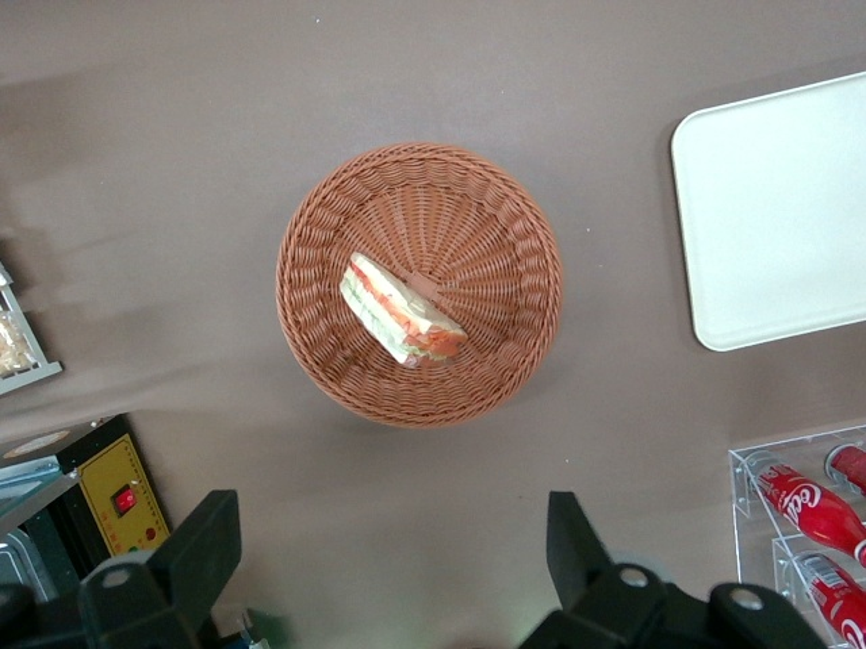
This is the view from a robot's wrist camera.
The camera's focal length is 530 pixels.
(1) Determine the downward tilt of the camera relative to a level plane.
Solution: 79 deg.
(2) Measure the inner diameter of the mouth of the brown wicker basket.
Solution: 10.8 inches.
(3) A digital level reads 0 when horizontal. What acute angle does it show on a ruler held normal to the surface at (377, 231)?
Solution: 89 deg.
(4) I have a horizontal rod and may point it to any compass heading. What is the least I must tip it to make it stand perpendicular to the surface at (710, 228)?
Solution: 90 deg.
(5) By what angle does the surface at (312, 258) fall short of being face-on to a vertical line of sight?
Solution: 52 deg.
